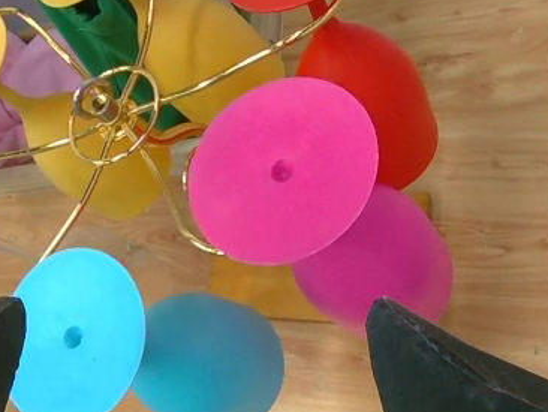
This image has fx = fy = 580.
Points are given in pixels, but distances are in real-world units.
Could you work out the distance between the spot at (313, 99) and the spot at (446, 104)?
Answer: I'd say 0.387 m.
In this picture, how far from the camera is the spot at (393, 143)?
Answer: Roughly 0.343 m.
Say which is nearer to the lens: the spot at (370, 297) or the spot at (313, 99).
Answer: The spot at (313, 99), by the look of it.
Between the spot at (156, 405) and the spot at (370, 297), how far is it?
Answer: Roughly 0.126 m in a straight line.
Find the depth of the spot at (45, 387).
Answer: Roughly 0.231 m.
